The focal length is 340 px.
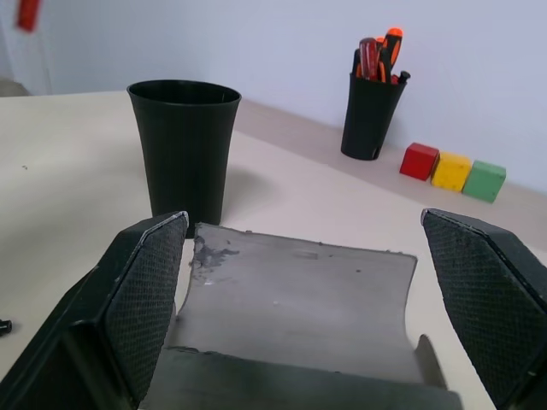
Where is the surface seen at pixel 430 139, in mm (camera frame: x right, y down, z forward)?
(261, -105, 545)

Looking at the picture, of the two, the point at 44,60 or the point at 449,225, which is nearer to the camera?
the point at 449,225

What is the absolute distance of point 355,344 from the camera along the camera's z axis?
0.650 feet

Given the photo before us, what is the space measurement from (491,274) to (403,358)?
0.481 ft

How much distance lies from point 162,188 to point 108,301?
0.659ft

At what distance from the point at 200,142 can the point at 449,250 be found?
0.582ft

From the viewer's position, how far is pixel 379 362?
0.618 ft

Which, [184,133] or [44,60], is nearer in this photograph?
[184,133]

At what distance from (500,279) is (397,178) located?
16.66 inches

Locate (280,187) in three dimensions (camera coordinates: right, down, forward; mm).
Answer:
(13, -19, 387)

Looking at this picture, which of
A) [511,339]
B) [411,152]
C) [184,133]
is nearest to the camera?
[511,339]

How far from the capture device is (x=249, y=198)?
0.35 meters

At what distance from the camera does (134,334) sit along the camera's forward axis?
65 mm

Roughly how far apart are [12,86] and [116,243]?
128.9 centimetres

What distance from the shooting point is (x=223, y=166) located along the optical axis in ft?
0.85

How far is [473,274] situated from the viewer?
7.5 centimetres

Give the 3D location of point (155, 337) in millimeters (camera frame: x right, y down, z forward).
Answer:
(-25, 30, 75)

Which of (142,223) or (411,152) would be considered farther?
(411,152)

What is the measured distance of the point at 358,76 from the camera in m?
0.46

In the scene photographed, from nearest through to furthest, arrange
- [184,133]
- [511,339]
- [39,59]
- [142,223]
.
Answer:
[511,339]
[142,223]
[184,133]
[39,59]

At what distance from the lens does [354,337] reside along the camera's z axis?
20.2cm

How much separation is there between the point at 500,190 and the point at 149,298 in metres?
0.53

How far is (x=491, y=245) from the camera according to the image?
71 mm
